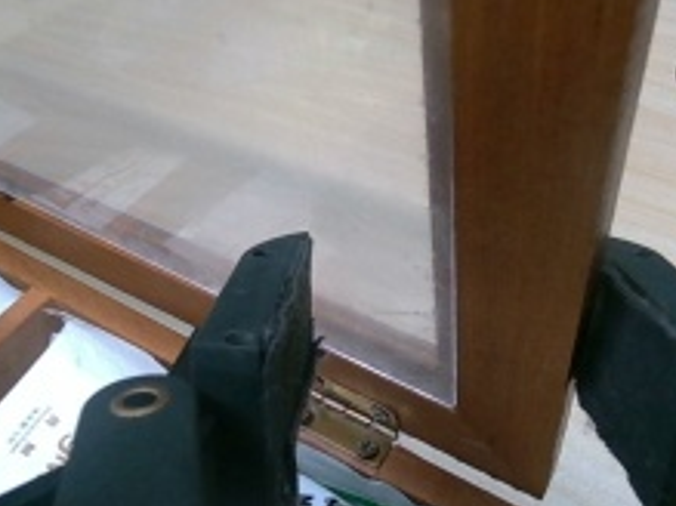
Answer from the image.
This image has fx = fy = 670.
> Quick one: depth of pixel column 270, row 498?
7.8 centimetres.
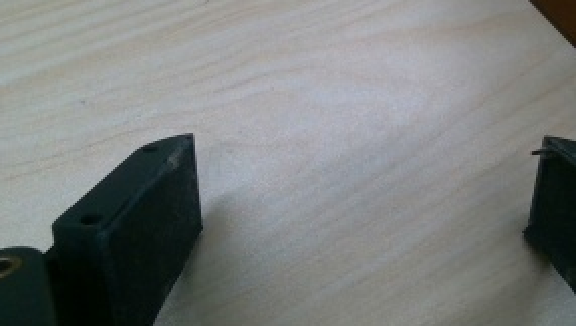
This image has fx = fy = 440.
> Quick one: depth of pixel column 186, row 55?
12.8 centimetres.
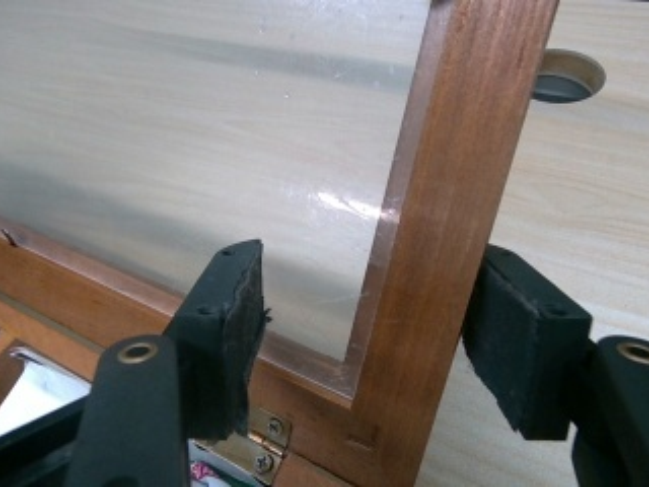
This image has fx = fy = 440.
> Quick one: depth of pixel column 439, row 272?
8.0 centimetres.
